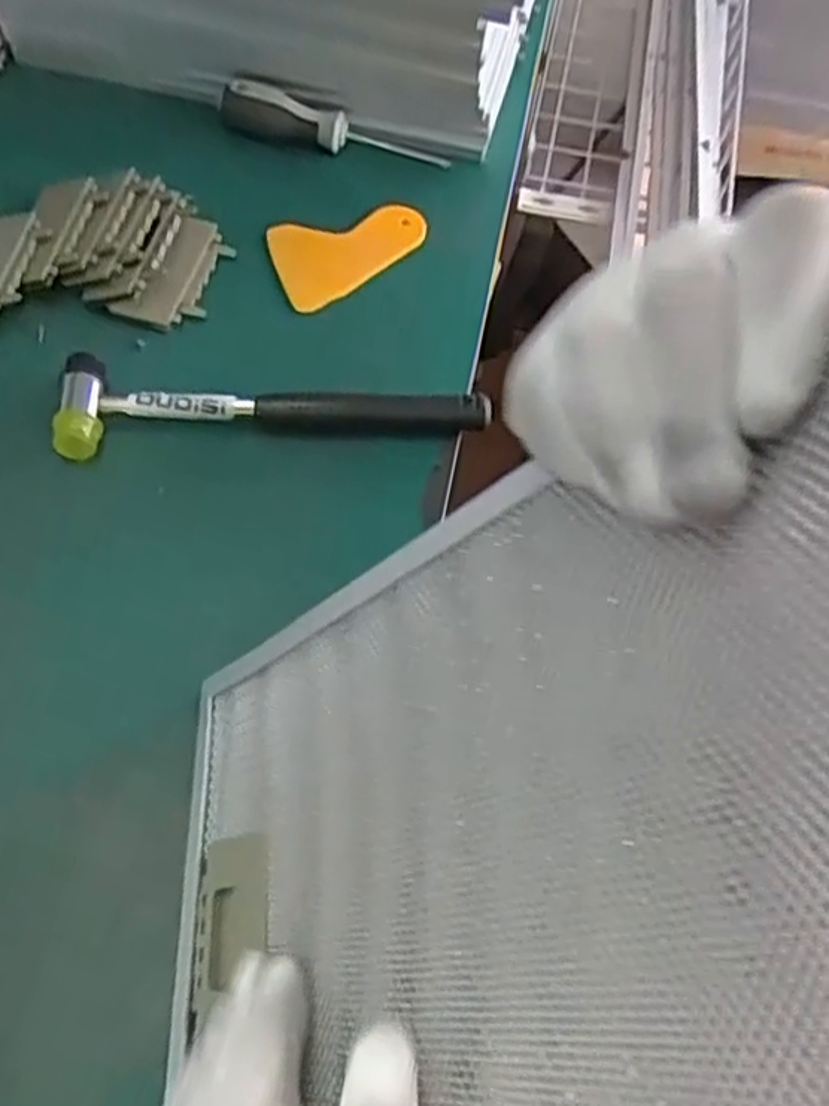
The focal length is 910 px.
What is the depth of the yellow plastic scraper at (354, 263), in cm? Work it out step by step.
Edge pixels: (270, 260), (428, 232)
Actual size parallel to the image plane ~ 10.1 cm
Size in the image = sqrt((428 - 270)**2 + (260 - 232)**2) = 160 px
Depth = focal length * actual size / size in the image = 910 * 10.1 / 160 = 57.4 cm
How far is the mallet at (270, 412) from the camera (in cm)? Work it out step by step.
Edge pixels: (54, 412), (492, 412)
Actual size parallel to the image plane ~ 24.9 cm
Size in the image = 492 - 54 = 438 px
Depth = focal length * actual size / size in the image = 910 * 24.9 / 438 = 51.7 cm
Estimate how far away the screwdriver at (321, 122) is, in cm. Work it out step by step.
Edge pixels: (221, 93), (446, 168)
Actual size parallel to the image plane ~ 15.6 cm
Size in the image = sqrt((446 - 221)**2 + (168 - 93)**2) = 237 px
Depth = focal length * actual size / size in the image = 910 * 15.6 / 237 = 59.9 cm
